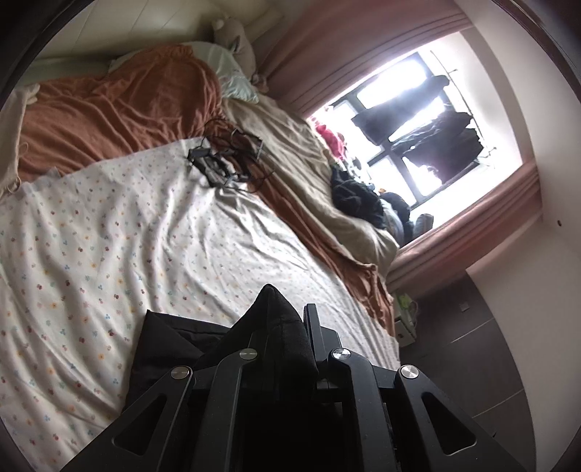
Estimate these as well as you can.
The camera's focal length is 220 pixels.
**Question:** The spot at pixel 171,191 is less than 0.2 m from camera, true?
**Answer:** No.

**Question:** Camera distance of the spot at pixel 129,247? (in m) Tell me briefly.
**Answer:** Close to 0.271 m.

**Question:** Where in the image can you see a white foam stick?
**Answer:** I don't see the white foam stick anywhere in the frame.

